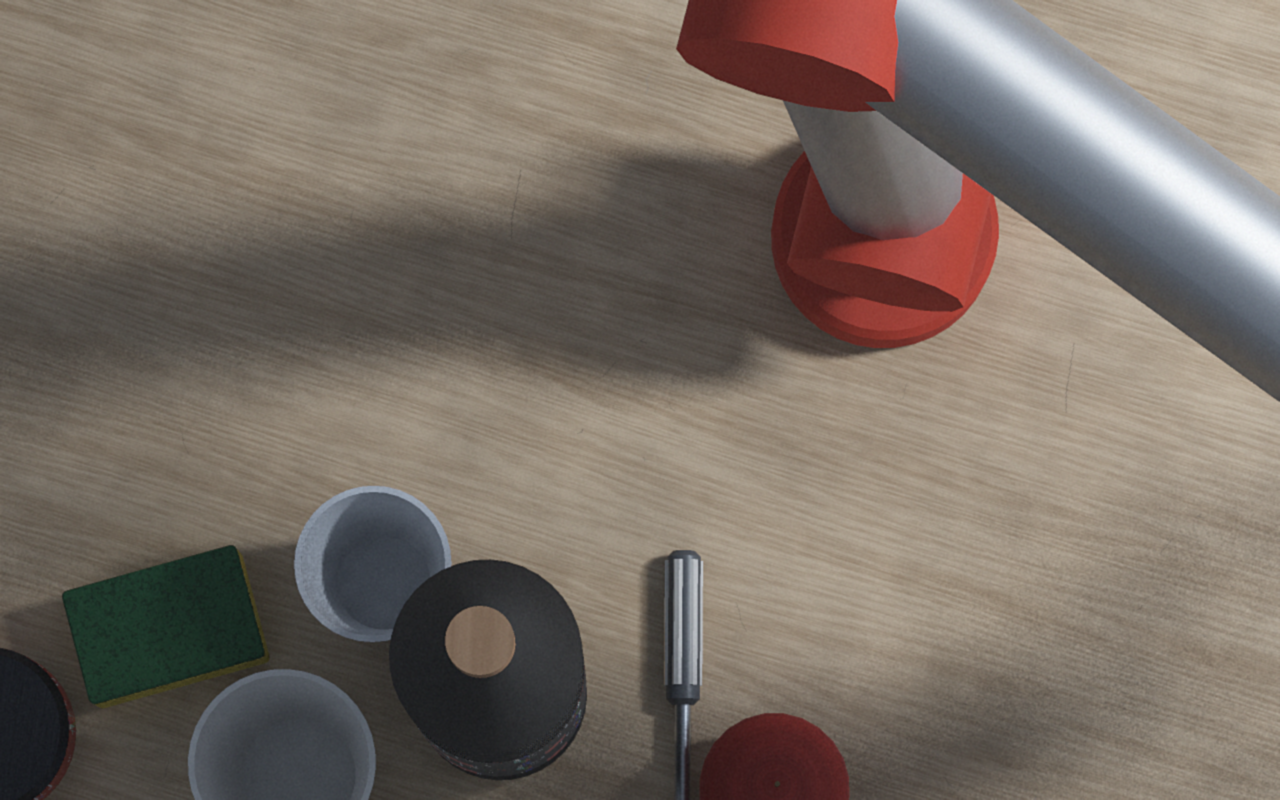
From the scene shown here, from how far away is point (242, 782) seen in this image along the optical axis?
205.1 centimetres

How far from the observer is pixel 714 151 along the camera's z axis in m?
2.105

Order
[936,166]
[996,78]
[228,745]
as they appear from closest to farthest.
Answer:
[996,78], [936,166], [228,745]

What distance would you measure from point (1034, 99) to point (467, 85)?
587 mm

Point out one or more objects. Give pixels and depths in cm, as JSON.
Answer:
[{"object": "cup", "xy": [367, 559], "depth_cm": 206.9}, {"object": "sponge", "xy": [165, 626], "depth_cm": 203.1}]

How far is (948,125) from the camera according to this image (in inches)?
62.41

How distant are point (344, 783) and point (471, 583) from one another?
274 millimetres

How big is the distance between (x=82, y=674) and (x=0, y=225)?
0.802ft

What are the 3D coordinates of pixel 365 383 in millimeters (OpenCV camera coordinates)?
(-142, -9, 2087)

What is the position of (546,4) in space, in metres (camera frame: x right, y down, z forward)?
(-0.049, -0.207, 2.117)

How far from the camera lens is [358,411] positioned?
208.5 cm

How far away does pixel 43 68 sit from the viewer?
2110 millimetres

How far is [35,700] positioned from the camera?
2.027 metres

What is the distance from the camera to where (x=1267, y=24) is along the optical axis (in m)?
2.117

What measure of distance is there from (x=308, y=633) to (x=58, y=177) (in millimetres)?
272

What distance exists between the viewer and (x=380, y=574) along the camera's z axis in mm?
2068

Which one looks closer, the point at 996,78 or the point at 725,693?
the point at 996,78

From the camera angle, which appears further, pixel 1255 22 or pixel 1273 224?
pixel 1255 22
